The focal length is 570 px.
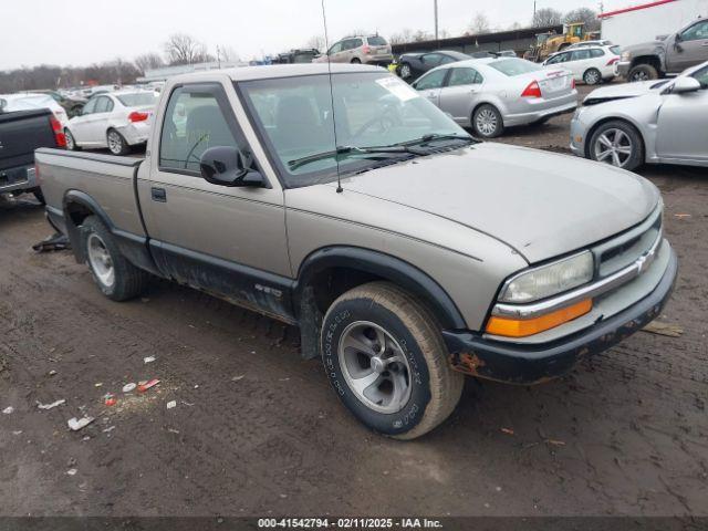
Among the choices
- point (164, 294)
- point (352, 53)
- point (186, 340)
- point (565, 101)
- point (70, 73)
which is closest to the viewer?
point (186, 340)

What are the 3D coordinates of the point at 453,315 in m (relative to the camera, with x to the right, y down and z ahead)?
(0.43, 0.22, 2.49)

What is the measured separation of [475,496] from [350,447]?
704 millimetres

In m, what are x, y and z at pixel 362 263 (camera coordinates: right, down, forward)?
(0.04, -0.01, 2.79)

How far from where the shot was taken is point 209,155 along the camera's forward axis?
3092 mm

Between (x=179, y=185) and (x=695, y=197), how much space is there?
585cm

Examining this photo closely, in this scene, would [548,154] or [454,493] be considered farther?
[548,154]

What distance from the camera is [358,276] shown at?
10.2 ft

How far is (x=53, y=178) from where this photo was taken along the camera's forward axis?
532 centimetres

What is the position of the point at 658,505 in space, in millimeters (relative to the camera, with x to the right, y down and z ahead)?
(1318, 1036, 2477)

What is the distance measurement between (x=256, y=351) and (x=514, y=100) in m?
8.58

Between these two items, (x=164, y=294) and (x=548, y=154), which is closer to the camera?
(x=548, y=154)

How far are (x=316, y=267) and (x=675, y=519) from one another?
197 centimetres

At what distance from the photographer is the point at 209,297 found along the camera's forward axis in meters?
5.19

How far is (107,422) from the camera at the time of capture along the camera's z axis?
3420mm

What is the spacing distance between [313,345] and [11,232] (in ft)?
23.0

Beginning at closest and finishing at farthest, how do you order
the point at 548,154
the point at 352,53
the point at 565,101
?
the point at 548,154
the point at 565,101
the point at 352,53

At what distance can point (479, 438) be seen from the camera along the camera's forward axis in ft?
9.89

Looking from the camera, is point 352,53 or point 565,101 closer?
point 565,101

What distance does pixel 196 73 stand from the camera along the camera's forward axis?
13.0ft

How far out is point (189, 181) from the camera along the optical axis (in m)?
3.71

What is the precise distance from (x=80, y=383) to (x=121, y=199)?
142 centimetres

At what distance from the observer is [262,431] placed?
320 cm
